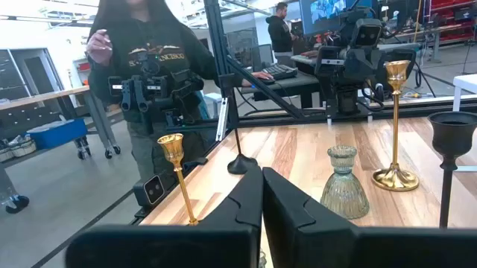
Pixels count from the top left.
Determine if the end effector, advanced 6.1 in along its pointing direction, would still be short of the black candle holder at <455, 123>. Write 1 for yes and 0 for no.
0
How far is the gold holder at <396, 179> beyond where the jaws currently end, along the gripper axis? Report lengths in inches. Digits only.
9.8
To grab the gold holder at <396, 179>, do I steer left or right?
right
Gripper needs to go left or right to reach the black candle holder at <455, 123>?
right
